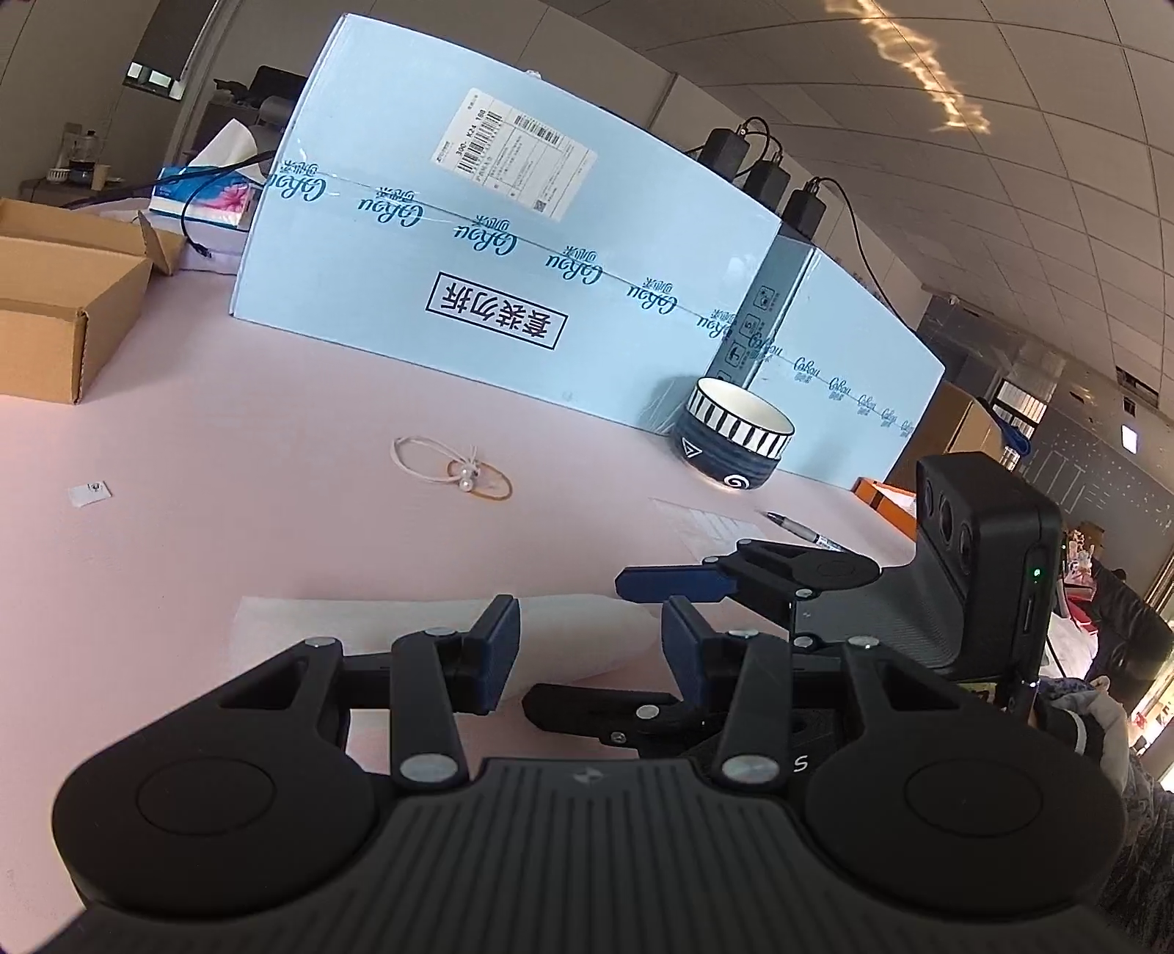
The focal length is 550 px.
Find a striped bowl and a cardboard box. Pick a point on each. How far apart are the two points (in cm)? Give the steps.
Striped bowl: at (727, 432), depth ≈ 50.7 cm
Cardboard box: at (955, 425), depth ≈ 99.6 cm
Offset in the image plane ≈ 66.9 cm
Depth offset = 99.6 − 50.7 = 48.9 cm
Straight-line distance = √(offset in the image plane² + depth offset²) = √(66.9² + 48.9²) = 82.9 cm
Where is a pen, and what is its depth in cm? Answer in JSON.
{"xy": [789, 525], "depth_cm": 51.8}
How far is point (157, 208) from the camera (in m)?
0.453
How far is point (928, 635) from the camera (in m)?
0.160
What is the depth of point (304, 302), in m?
0.409
